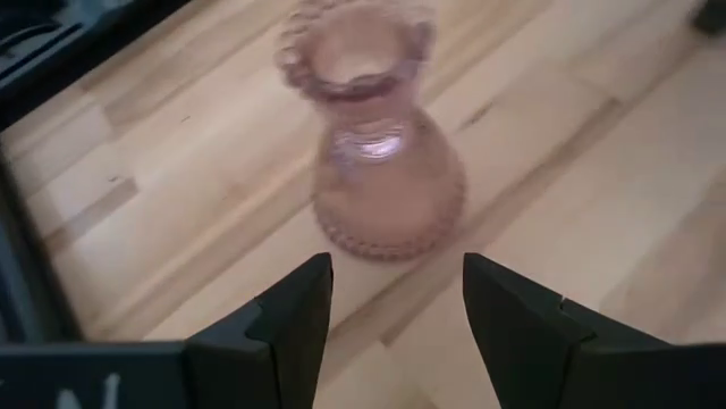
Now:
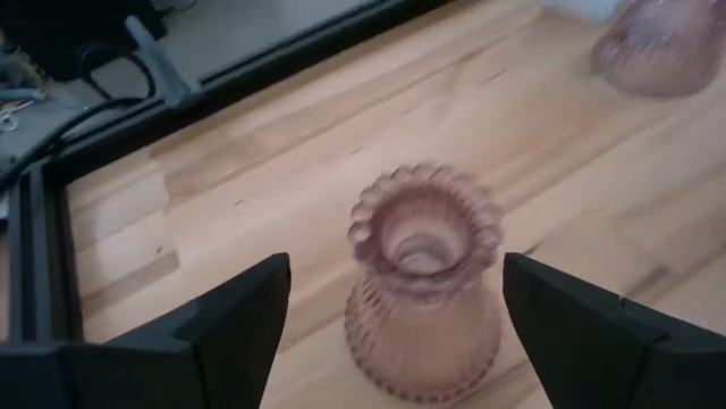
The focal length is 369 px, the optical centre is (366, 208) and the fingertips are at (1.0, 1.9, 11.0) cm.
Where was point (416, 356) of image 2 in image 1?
[385, 210]
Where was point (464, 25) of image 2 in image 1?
out of view
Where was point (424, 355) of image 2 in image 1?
[393, 208]
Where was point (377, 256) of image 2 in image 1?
[313, 82]
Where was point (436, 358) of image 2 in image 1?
[405, 211]
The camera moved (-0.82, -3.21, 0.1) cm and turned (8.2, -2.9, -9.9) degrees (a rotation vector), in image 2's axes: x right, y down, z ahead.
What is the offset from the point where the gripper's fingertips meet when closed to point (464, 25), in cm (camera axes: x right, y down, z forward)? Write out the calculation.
Match in image 1: out of view, so can't triangulate
Depth ≈ 28.4 cm
Right of the camera ≈ 7.7 cm
Down from the camera ≈ -14.2 cm
From the fingertips = (right, down, depth) - fingertips = (7.7, -14.2, 28.4) - (1.0, 1.9, 11.0) = (6.7, -16.1, 17.4) cm
Between the fingers? no
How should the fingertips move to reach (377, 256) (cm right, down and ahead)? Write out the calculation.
Match in image 1: (313, 82)
Lens distortion: small
With the camera's turn undone = (313, 82) rotated by (-8.2, 2.9, 9.9) degrees = (351, 134)
Shift in y = 134 - 256 = -122 px
Pixels from centre = 134 - 208 = -74 px
Depth = (focal length · move down - pixels from centre · move ahead) / shift = (369 · (-3.21) - (-74) · 0.1) / (-122) = (-1184.49 - (-7.4)) / (-122) = -1177.09 / (-122) = 9.6 cm
Right of the camera = (x - centre x) · depth / focal length = (377 - 366) · 9.6 / 369 = 0.3 cm
Down from the camera = (y - centre y) · depth / focal length = (256 - 208) · 9.6 / 369 = 1.2 cm
From the fingertips = (right, down, depth) - fingertips = (0.3, 1.2, 9.6) - (1.0, 1.9, 11.0) = (-0.7, -0.7, -1.4) cm
Between the fingers? maybe
